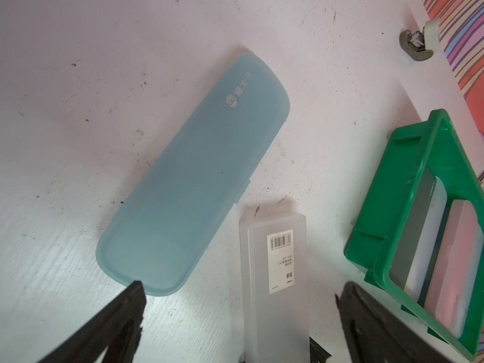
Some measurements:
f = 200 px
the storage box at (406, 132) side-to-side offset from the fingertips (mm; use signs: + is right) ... +252
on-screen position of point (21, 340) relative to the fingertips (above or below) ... below
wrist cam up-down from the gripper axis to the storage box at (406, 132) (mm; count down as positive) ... -7
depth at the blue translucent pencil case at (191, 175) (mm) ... 169
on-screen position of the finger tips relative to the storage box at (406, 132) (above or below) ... below
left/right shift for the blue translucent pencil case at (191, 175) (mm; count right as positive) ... -41
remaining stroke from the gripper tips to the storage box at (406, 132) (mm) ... 244
